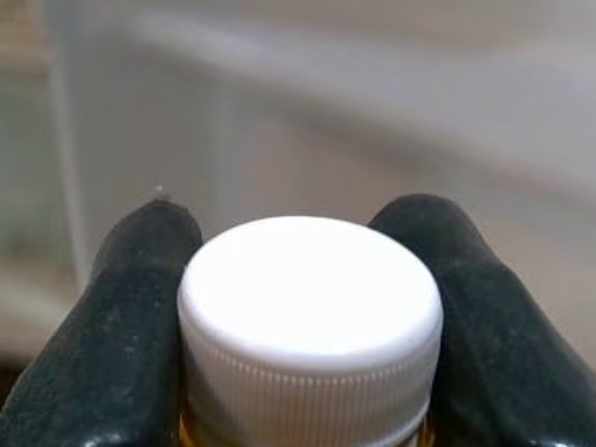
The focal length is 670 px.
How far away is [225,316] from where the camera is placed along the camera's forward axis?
6.4cm

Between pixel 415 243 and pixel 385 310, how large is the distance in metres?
0.02

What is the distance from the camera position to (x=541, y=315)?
0.07 meters

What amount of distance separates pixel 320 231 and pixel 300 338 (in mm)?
18

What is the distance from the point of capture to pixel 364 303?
66 millimetres

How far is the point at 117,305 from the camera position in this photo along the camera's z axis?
6.7 cm

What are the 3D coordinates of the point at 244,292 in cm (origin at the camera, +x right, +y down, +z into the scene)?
(-0.5, 0.7, 6.7)

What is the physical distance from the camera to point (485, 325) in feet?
0.22

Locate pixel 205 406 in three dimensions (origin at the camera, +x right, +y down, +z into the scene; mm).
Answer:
(-9, 18, 65)

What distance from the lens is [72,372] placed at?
59 mm

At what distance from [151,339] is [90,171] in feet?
0.79

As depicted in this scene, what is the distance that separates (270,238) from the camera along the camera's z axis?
7.6 cm

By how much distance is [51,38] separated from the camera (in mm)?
249

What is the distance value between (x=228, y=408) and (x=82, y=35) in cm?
22.0

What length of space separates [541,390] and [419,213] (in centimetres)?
3.2

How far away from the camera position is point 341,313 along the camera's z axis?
0.07m

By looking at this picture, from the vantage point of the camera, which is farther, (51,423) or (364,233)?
(364,233)

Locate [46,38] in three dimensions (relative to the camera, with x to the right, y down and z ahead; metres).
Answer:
(-0.098, -0.072, 0.250)
